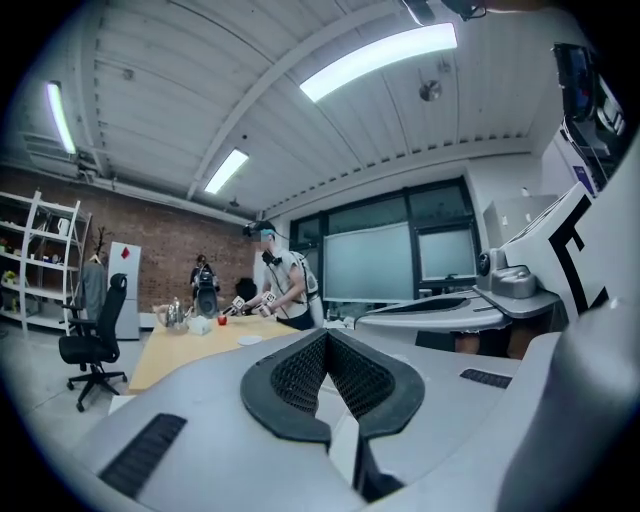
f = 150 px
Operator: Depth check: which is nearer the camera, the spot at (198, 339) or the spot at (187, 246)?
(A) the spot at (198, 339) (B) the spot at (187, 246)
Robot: (A) the spot at (198, 339)
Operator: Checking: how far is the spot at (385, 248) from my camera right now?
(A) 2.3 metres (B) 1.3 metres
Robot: (A) 2.3 metres
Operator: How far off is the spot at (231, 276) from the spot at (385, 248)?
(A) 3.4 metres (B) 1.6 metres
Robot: (A) 3.4 metres
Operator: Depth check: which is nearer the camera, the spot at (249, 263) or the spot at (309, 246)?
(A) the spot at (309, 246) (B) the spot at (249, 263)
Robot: (A) the spot at (309, 246)
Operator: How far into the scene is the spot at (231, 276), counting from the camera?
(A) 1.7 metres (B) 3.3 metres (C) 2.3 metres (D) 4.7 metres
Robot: (B) 3.3 metres
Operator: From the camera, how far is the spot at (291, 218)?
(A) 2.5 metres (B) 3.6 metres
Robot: (B) 3.6 metres
